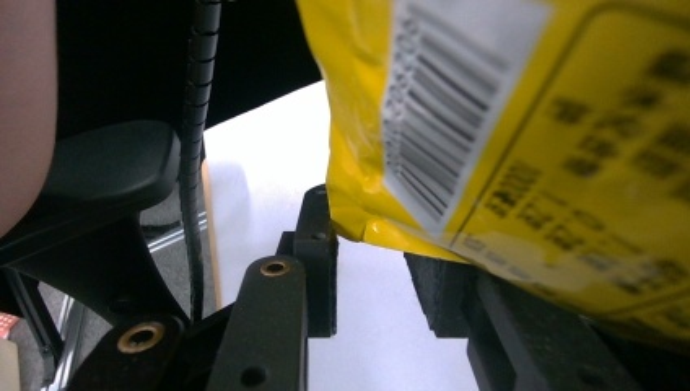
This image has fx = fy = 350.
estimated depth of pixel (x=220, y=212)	28 centimeters
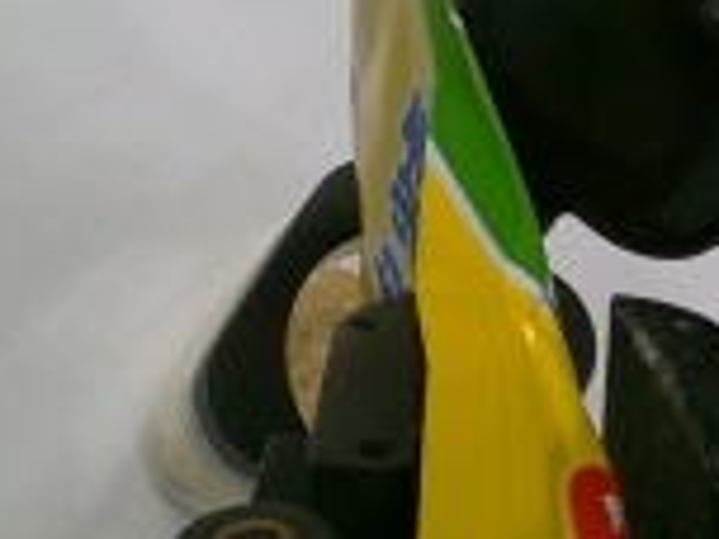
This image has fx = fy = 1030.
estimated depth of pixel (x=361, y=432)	9 centimeters
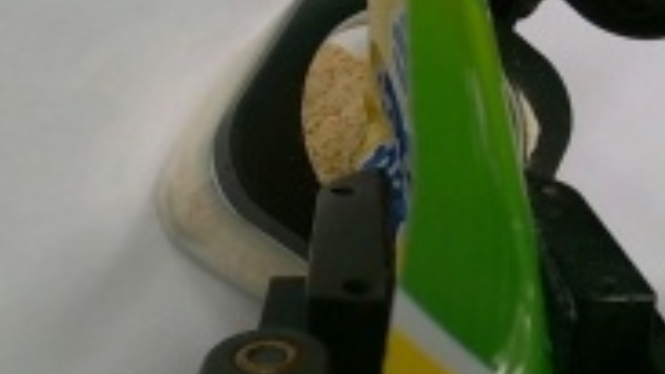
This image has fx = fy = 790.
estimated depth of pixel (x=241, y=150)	16 centimeters
